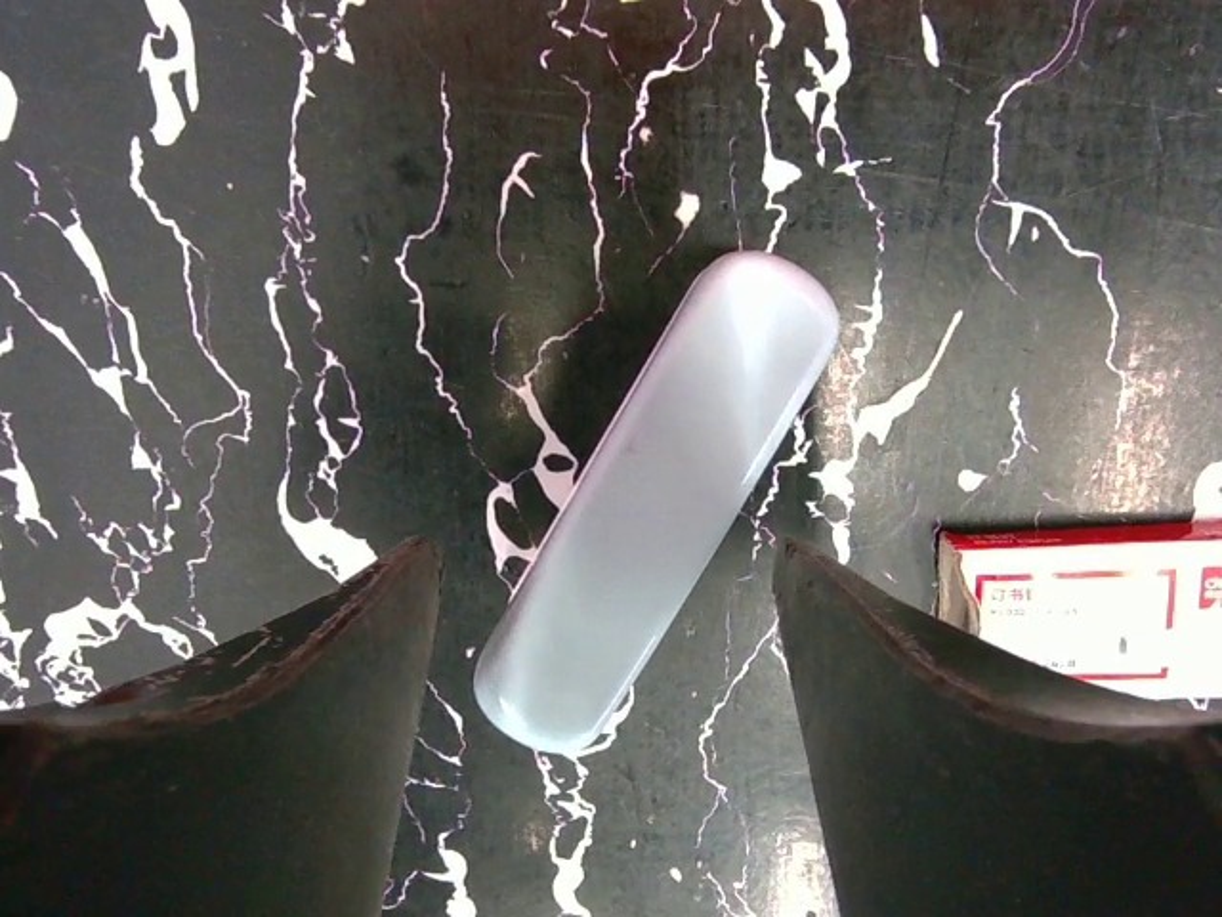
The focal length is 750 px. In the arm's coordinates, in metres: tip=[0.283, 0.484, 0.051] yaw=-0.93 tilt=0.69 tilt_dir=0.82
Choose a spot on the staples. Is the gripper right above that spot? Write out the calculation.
Staples: pixel (1098, 608)
Where the gripper would land: (609, 564)
Gap right in the image ≈ 0.106 m
Gap up in the image ≈ -0.017 m
Image right, in the arm's axes = (cos(yaw), sin(yaw)) = (cos(-0.93), sin(-0.93)) = (0.598, -0.802)
Image up, in the arm's axes = (-sin(yaw), cos(yaw)) = (0.802, 0.598)
Move = gap right × image right + gap up × image up = 0.106 × (0.598, -0.802) + (-0.017) × (0.802, 0.598) = (0.050, -0.095) m
Target = tip + move = (0.283, 0.484) + (0.050, -0.095) = (0.333, 0.389) m
Length of the move = √(0.050² + (-0.095)²) = 0.107 m
Lined up (within 0.02 m)? 0.107 ≥ 0.02, so no
